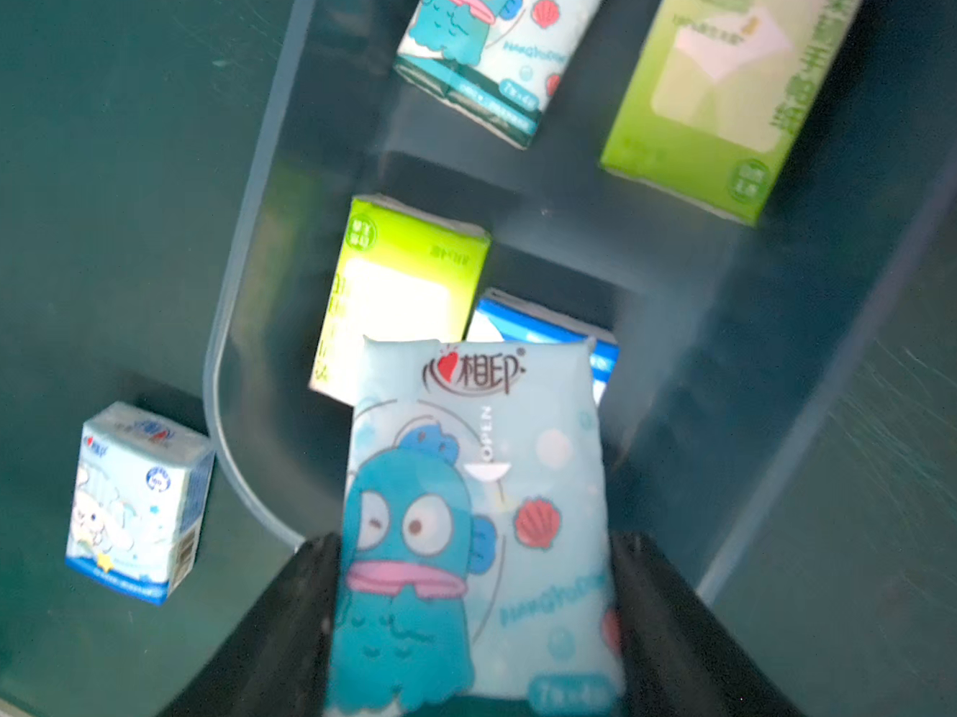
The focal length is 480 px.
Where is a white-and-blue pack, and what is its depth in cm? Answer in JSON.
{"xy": [478, 585], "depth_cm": 8.5}
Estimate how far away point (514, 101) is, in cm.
16.0
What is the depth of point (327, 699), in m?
0.075
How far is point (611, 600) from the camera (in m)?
0.084
